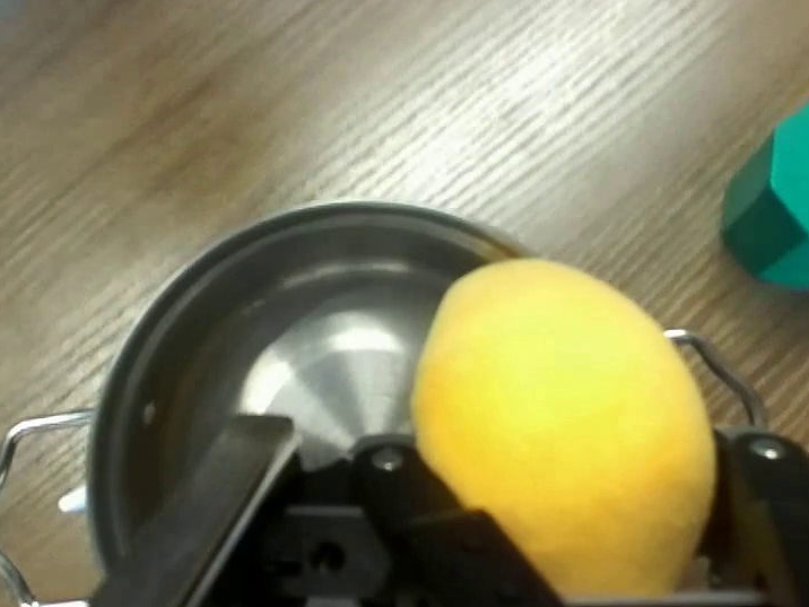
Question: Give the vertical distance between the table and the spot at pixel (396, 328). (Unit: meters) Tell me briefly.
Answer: It's 0.06 meters up.

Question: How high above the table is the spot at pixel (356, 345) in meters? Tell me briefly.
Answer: It's 0.06 meters up.

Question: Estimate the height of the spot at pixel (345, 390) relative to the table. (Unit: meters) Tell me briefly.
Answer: It's 0.06 meters up.

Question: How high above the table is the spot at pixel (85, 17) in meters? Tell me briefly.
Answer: It's 0.00 meters up.

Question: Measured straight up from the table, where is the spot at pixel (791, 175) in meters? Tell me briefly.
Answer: Its height is 0.04 meters.

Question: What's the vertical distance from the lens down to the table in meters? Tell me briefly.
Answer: The camera is at 0.24 meters.

